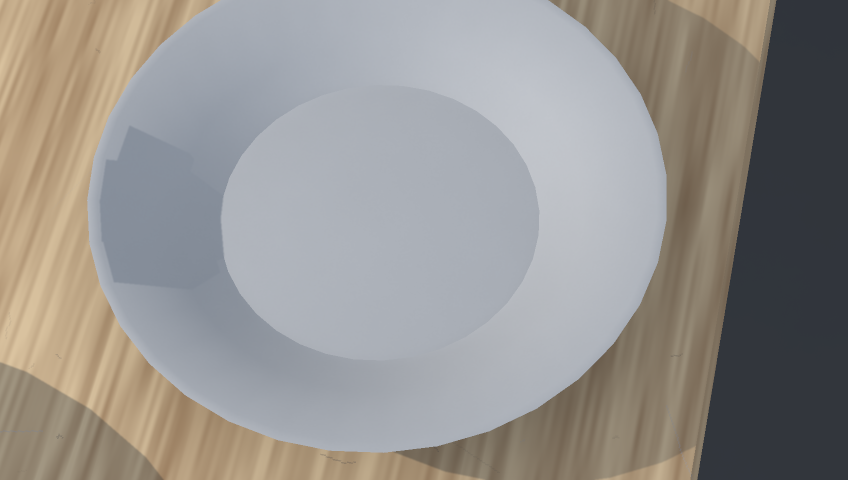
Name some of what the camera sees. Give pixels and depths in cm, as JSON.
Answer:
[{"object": "plate", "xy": [377, 214], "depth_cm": 66.0}]

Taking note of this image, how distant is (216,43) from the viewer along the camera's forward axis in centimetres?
67.7

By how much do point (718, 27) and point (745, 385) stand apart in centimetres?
80.3

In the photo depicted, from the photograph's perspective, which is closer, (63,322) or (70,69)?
(63,322)

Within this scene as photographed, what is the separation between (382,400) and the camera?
0.62m

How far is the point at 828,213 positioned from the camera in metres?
1.54

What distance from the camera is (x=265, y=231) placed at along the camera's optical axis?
0.66m

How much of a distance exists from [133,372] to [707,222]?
0.18 meters

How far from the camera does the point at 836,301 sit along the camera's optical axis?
59.18 inches

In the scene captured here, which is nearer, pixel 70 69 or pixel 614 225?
pixel 614 225

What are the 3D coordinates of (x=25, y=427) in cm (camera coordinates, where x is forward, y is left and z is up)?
(63.1, 11.7, -5.5)

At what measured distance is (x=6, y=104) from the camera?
0.69 m

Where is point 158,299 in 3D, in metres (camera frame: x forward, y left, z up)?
(0.634, 0.078, -0.018)

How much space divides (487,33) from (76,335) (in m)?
0.16

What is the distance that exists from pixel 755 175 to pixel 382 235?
936 millimetres

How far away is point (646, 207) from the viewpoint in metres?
0.64

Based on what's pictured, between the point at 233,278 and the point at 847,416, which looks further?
the point at 847,416

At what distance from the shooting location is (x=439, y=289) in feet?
2.12
